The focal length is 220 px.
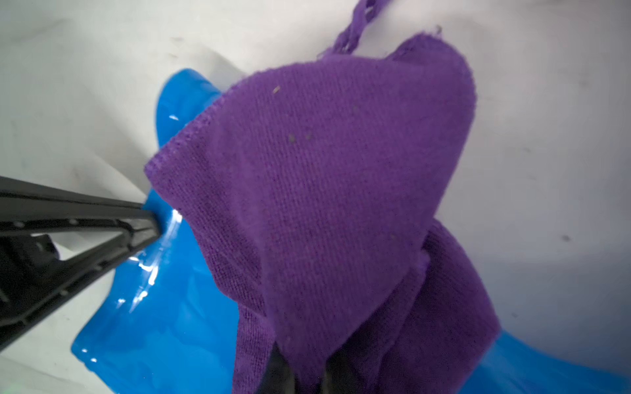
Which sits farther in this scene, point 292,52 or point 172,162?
point 292,52

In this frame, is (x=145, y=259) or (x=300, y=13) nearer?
(x=300, y=13)

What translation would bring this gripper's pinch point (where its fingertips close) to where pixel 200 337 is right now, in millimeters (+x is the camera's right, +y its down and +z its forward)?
(-64, 27, 35)

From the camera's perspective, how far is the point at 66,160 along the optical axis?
137mm

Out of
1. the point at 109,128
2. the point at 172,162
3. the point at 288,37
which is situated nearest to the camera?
the point at 172,162

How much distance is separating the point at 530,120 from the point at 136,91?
7.45 inches

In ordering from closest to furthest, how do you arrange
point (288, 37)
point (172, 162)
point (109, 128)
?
point (172, 162) < point (288, 37) < point (109, 128)

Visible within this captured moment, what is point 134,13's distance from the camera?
114 millimetres

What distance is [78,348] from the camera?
0.13 m

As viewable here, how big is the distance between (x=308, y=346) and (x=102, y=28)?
17.7 cm

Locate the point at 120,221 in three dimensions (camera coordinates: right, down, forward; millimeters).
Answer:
(-93, 12, 110)

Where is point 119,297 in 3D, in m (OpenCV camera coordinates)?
(-0.113, 0.057, 0.132)

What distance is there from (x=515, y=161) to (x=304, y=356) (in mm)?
110

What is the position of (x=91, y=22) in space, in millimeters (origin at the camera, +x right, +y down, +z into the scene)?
(-118, -88, 120)

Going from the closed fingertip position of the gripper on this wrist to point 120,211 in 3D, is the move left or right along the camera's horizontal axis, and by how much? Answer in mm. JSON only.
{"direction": "left", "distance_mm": 94}

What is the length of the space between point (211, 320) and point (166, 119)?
0.335 feet

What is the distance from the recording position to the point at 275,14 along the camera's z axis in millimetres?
101

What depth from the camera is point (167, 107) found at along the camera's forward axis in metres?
0.09

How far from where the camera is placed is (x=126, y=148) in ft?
0.42

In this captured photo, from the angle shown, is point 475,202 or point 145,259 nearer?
point 475,202

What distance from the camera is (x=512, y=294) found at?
0.10 m

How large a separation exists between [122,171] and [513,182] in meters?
0.20

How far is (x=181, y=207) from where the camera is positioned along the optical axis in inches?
3.21

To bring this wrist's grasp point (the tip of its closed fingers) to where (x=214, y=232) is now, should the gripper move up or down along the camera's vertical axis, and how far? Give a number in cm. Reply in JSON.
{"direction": "up", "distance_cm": 3.8}

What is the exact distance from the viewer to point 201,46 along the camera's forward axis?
4.34 inches

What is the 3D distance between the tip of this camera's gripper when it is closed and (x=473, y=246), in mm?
82

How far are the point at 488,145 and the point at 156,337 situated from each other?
0.20 m
